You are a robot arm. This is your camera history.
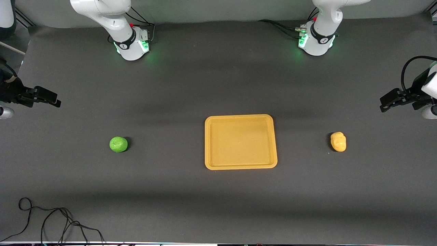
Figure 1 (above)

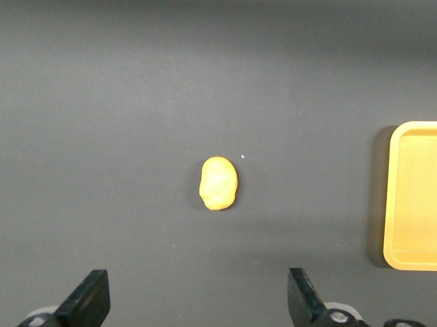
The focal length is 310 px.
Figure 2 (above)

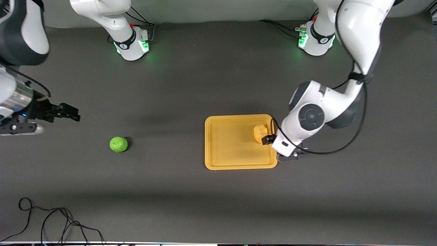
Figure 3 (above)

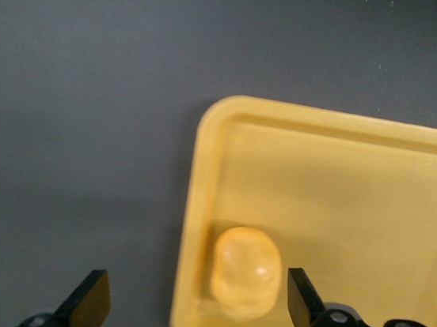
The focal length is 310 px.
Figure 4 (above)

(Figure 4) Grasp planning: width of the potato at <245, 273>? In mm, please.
66
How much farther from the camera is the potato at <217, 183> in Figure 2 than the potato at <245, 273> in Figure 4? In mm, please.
250
